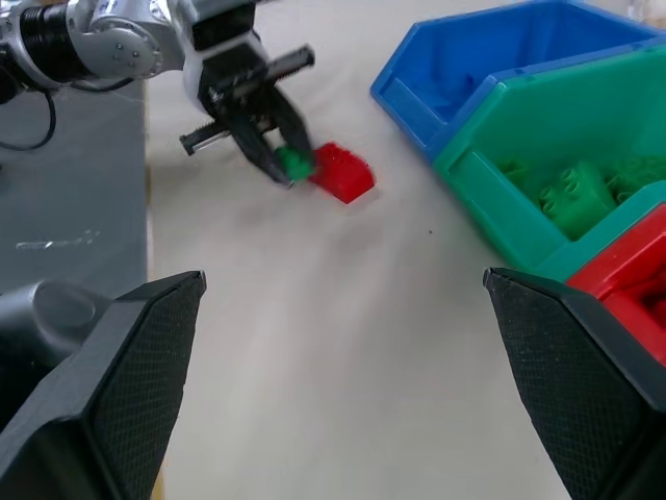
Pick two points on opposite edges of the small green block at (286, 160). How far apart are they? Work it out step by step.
Actual span ≈ 2.8 cm
Edge pixels: (275, 151), (307, 176)
Apparent span = √((307 - 275)² + (176 - 151)²) = 41 px
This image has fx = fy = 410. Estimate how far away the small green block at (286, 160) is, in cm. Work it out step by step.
Depth = focal length · actual span / apparent span = 410 · 2.8 / 41 = 28.0 cm
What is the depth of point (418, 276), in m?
0.253
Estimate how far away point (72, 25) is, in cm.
29.9
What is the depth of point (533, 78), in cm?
24.6
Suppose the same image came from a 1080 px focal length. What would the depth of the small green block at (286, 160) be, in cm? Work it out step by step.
Depth = focal length · actual span / apparent span = 1080 · 2.8 / 41 = 73.8 cm
